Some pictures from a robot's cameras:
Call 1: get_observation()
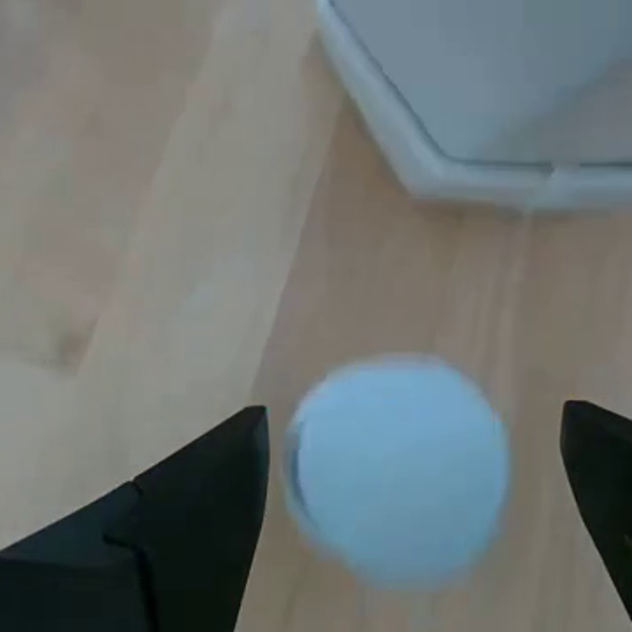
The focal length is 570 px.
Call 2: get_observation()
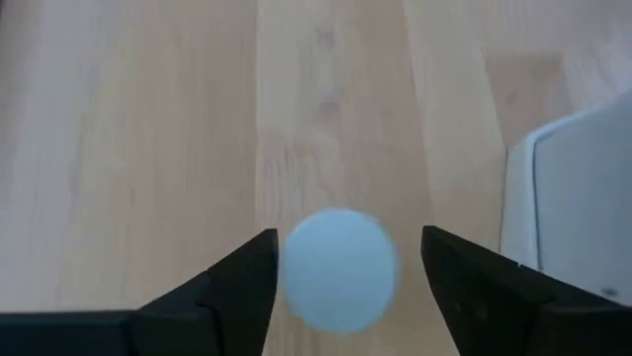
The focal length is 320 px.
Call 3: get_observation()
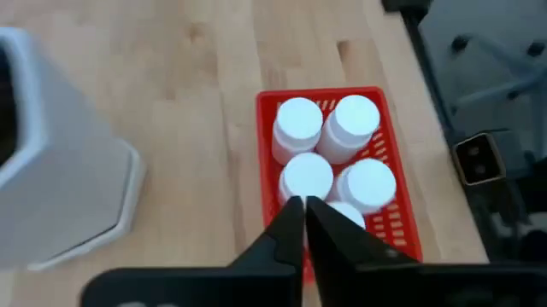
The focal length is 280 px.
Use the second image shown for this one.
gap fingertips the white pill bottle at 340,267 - 0.8 inches
